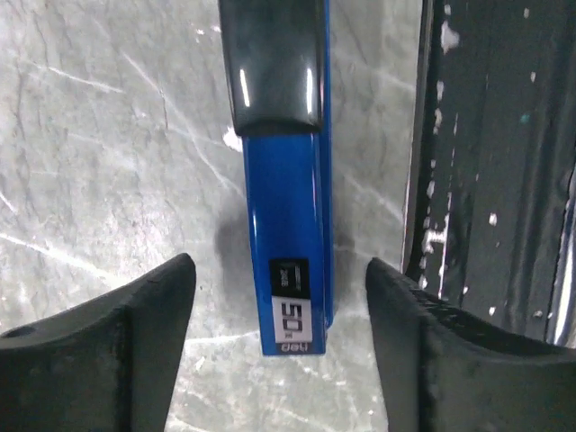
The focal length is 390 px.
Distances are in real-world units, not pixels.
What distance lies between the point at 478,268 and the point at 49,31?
0.20 m

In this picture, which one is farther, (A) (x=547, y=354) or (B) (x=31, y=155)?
(B) (x=31, y=155)

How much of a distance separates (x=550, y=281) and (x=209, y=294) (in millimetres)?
149

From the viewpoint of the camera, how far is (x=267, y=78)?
0.10 metres

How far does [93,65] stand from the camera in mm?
157

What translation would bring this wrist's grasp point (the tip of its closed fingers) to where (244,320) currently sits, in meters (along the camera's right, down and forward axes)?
(-0.017, 0.029, 0.025)

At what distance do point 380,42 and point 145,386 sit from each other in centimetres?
14.5

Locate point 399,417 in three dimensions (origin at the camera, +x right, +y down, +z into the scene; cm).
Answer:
(3.2, 5.7, 10.9)

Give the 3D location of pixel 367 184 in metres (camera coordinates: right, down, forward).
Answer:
(0.033, -0.013, 0.161)

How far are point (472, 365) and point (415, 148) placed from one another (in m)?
0.11

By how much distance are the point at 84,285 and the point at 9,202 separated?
48mm

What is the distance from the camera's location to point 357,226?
0.17m

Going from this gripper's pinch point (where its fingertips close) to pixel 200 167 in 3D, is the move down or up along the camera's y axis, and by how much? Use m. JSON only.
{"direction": "up", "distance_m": 0.038}

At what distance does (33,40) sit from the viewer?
157 mm

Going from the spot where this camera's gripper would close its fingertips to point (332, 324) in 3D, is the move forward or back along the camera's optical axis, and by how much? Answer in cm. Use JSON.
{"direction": "forward", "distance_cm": 2.3}

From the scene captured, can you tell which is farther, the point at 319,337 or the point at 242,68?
the point at 319,337

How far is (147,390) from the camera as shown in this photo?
0.11 meters

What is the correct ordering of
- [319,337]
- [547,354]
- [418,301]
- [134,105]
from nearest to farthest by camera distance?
[547,354]
[418,301]
[319,337]
[134,105]

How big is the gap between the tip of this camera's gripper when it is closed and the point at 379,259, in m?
0.04

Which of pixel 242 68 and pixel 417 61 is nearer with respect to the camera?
pixel 242 68

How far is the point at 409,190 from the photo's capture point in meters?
0.16

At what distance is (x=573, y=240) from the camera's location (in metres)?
0.16

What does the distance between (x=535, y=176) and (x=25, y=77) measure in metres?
0.21

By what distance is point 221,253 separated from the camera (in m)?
0.17

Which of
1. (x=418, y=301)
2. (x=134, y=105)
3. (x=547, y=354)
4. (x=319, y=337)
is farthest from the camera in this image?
(x=134, y=105)

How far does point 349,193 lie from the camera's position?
162 mm

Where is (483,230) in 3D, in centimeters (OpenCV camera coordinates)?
(8.3, 0.6, 16.2)
